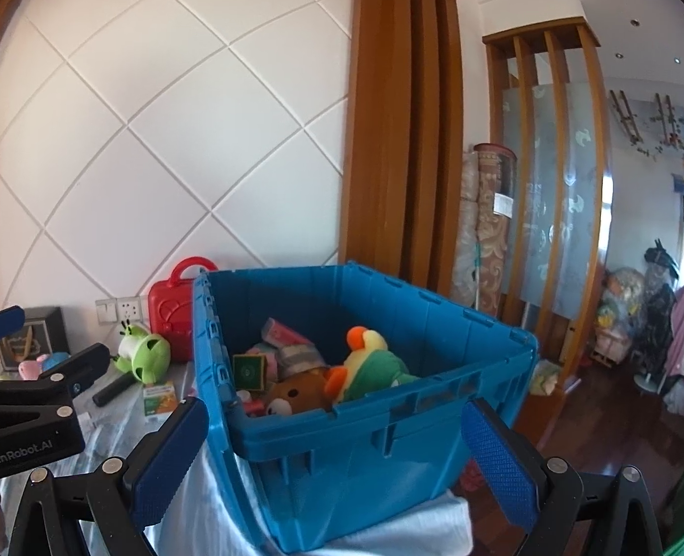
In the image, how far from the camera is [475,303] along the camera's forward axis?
4.165 feet

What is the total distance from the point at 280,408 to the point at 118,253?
779 mm

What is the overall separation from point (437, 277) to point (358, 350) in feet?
2.719

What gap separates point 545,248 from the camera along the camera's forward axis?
126.0cm

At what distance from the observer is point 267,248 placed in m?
1.007

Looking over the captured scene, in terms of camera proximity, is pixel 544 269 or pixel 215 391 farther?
pixel 544 269

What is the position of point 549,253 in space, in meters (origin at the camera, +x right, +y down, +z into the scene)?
(1.002, -0.144, 1.238)

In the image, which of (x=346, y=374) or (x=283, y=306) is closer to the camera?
(x=346, y=374)

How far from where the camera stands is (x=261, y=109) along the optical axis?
0.888 metres

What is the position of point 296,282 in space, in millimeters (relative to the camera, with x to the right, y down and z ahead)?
(-116, 12, 781)

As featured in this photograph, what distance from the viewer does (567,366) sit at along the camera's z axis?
1.082 metres

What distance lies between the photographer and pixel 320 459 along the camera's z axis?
23.3 centimetres

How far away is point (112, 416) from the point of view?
508mm

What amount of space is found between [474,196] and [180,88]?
1.222 metres

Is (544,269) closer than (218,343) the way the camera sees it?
No

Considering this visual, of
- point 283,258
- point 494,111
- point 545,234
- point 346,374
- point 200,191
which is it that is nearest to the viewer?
point 346,374

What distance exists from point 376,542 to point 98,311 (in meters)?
0.989

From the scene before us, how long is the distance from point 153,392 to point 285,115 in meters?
0.923

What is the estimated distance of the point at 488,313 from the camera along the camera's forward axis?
4.288ft

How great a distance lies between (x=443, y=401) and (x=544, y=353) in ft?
4.701

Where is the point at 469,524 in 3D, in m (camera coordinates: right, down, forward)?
(0.209, 0.383, 0.338)

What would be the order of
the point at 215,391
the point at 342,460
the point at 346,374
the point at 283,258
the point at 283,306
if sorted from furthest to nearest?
the point at 283,258 → the point at 283,306 → the point at 346,374 → the point at 342,460 → the point at 215,391

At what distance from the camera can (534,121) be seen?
1214 mm
